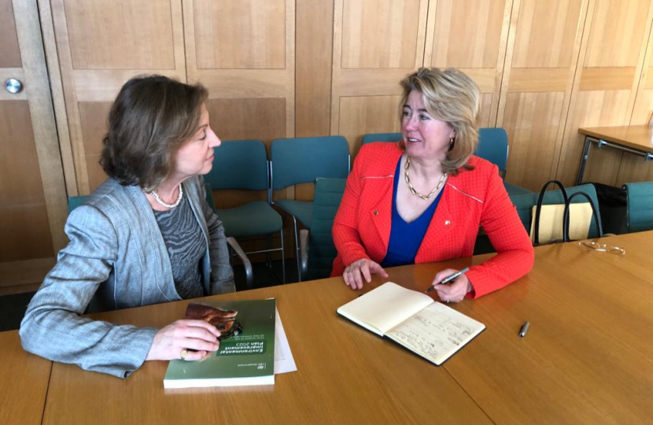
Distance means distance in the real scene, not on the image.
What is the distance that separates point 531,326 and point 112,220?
1.18m

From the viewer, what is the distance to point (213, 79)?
306cm

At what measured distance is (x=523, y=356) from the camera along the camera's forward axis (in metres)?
1.23

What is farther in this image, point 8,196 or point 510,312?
point 8,196

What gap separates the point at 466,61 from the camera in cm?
365

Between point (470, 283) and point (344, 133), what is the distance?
2176 mm

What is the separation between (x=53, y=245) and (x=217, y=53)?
1.58m

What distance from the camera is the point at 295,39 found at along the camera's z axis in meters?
3.16

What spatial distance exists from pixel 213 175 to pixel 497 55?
91.6 inches

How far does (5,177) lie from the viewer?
286cm

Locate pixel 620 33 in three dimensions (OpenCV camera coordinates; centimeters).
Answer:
(248, -151, 414)

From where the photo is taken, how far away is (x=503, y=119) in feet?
13.0

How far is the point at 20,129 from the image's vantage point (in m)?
2.79

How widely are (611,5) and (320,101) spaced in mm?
2634

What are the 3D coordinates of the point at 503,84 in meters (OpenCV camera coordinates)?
(1.39, -1.00, 3.85)

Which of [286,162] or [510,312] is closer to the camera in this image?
[510,312]

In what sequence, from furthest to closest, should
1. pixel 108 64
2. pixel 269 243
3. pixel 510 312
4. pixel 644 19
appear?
pixel 644 19 → pixel 269 243 → pixel 108 64 → pixel 510 312

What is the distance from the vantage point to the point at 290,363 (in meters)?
1.16

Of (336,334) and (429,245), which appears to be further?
(429,245)

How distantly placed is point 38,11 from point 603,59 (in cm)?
419

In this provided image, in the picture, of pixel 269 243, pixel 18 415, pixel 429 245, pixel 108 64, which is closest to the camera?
pixel 18 415

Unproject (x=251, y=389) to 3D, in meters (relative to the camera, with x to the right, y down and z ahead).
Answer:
(-0.16, 0.39, 1.07)

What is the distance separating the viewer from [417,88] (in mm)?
1730
